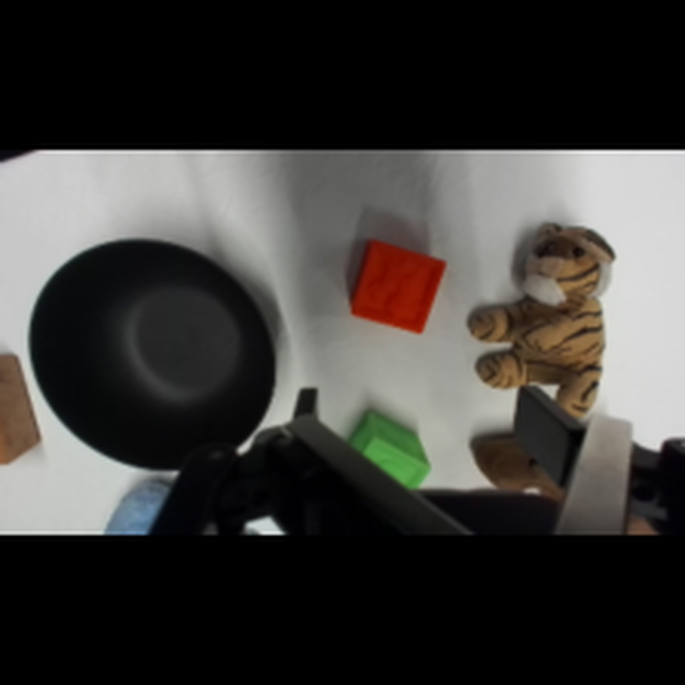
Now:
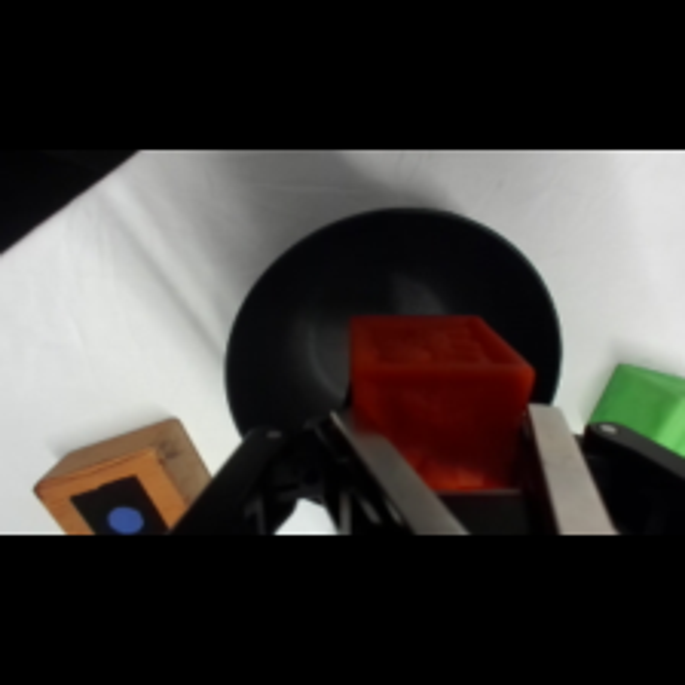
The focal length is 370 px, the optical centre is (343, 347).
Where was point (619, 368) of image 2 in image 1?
[367, 411]
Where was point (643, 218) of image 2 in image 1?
hidden
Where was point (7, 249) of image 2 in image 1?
out of view
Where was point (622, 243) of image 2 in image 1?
hidden
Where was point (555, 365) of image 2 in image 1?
[272, 382]
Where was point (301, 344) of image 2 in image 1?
[125, 324]
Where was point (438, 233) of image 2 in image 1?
[214, 270]
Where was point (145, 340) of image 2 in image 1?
[5, 287]
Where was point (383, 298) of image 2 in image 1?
[197, 308]
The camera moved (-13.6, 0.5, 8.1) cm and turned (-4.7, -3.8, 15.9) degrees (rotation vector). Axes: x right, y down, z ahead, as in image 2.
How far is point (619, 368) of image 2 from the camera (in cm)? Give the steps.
In image 1: (367, 411)
Lens distortion: small
Corrected for the turn = (367, 411) rotated by (4.7, 3.8, -15.9) degrees = (404, 369)
Parallax in x = 404 − 619 = -215 px
Pixels from centre = 404 − 343 = 61 px
Depth = (focal length × move right − pixels from centre × move ahead) / parallax = (370 × (-13.6) − 61 × 8.1) / (-215) = (-5032 − 494.1) / (-215) = -5526.1 / (-215) = 25.7 cm
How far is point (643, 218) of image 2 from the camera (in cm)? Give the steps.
In image 1: hidden, so can't triangulate
Depth by eye ≈ 22.6 cm
